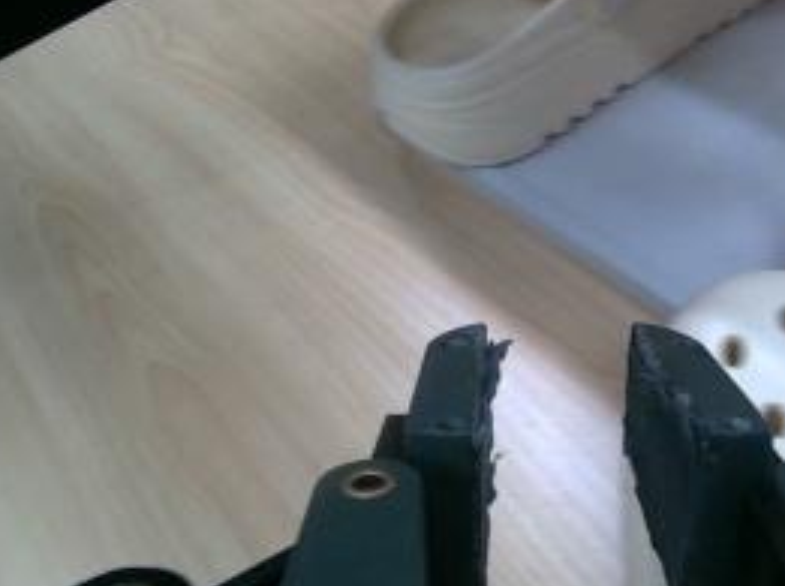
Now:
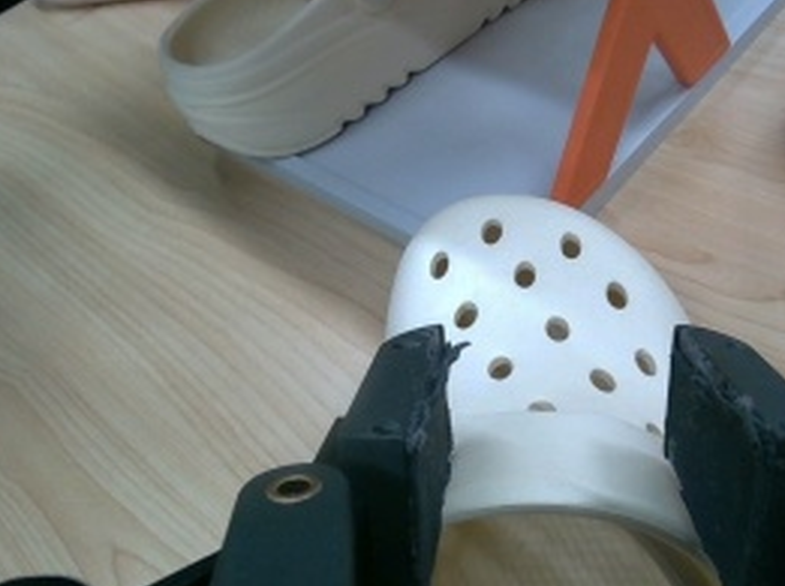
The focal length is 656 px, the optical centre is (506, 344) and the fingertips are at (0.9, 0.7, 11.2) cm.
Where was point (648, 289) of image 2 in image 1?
out of view
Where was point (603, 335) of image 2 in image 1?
out of view
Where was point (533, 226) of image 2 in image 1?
out of view
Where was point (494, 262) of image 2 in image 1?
out of view
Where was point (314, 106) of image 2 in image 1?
[526, 118]
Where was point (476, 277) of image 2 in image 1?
[782, 374]
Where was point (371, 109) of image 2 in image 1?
[575, 123]
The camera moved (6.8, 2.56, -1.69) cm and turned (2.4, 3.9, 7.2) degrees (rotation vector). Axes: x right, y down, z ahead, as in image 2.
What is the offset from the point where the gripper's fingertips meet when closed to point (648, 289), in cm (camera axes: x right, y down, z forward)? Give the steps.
In image 1: out of view, so can't triangulate
Depth ≈ 18.6 cm
Right of the camera = (x - centre x) · depth / focal length = (648 - 506) · 18.6 / 656 = 4.0 cm
Down from the camera = (y - centre y) · depth / focal length = (289 - 344) · 18.6 / 656 = -1.6 cm
Offset = (right, down, depth) - fingertips = (4.0, -1.6, 18.6) - (0.9, 0.7, 11.2) = (3.1, -2.3, 7.4) cm
Between the fingers? no
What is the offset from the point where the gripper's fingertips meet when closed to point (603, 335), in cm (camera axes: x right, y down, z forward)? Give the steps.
In image 1: out of view, so can't triangulate
Depth ≈ 17.1 cm
Right of the camera = (x - centre x) · depth / focal length = (603 - 506) · 17.1 / 656 = 2.5 cm
Down from the camera = (y - centre y) · depth / focal length = (335 - 344) · 17.1 / 656 = -0.2 cm
Offset = (right, down, depth) - fingertips = (2.5, -0.2, 17.1) - (0.9, 0.7, 11.2) = (1.6, -0.9, 5.9) cm
Between the fingers? no
